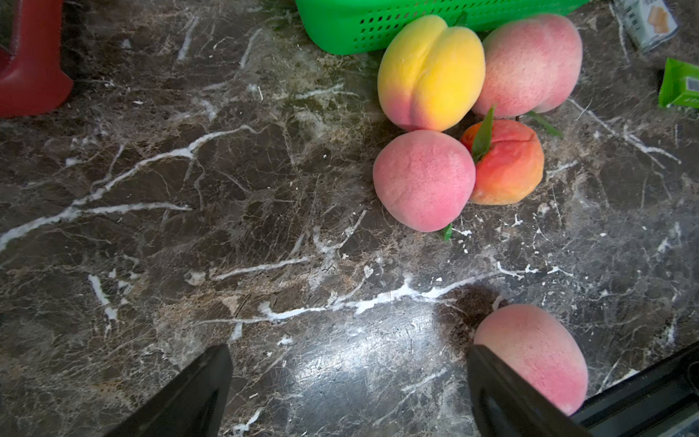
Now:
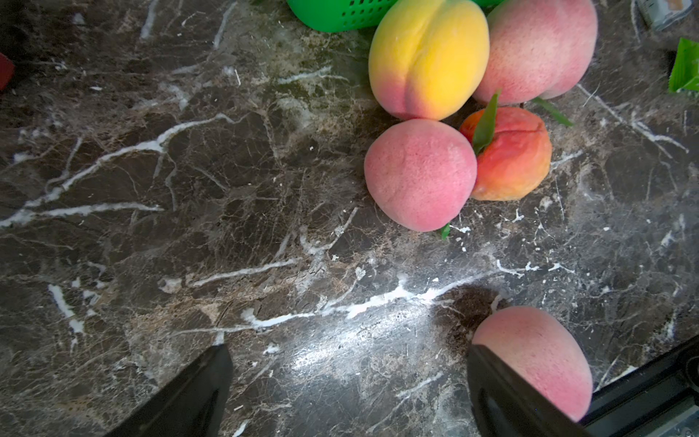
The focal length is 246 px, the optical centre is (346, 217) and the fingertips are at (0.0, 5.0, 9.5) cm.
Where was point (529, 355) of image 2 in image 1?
[527, 347]
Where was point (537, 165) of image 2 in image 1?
[531, 171]
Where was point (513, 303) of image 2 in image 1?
[513, 303]
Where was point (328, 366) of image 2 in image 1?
[338, 358]
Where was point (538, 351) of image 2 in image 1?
[535, 343]
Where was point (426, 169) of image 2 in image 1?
[429, 173]
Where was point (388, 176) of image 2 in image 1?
[395, 180]
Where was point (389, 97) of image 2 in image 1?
[395, 110]
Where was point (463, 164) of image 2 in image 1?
[463, 169]
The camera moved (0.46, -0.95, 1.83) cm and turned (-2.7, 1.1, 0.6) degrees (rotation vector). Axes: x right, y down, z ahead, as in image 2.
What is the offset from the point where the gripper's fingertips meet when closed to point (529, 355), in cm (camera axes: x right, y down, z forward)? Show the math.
Same point in image 1: (527, 347)
Lens distortion: small
Corrected for the turn = (527, 347) rotated by (2.7, -1.1, -0.6) degrees = (517, 329)
Parallax in y = 329 − 355 = -26 px
Pixels from centre = 329 − 217 = 112 px
Depth = (focal length × move down − pixels from centre × move ahead) / parallax = (246 × (-0.95) − 112 × 1.83) / (-26) = (-233.7 − 204.96) / (-26) = -438.66 / (-26) = 16.9 cm
Right of the camera ≈ 12.6 cm
Down from the camera ≈ 8.9 cm
Offset = (right, down, depth) − fingertips = (12.6, 8.9, 16.9) − (0.0, 5.0, 9.5) = (12.6, 3.9, 7.4) cm
Between the fingers? no
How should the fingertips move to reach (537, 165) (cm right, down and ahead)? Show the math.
Same point in image 1: (531, 171)
Lens distortion: small
Corrected for the turn = (531, 171) rotated by (2.7, -1.1, -0.6) degrees = (525, 158)
Parallax in x = 525 − 537 = -12 px
Pixels from centre = 525 − 346 = 179 px
Depth = (focal length × move right − pixels from centre × move ahead) / parallax = (246 × 0.46 − 179 × 1.83) / (-12) = (113.16 − 327.57) / (-12) = -214.41 / (-12) = 17.9 cm
Right of the camera ≈ 14.0 cm
Down from the camera ≈ -3.6 cm
Offset = (right, down, depth) − fingertips = (14.0, -3.6, 17.9) − (0.0, 5.0, 9.5) = (14.0, -8.6, 8.4) cm
Between the fingers? no
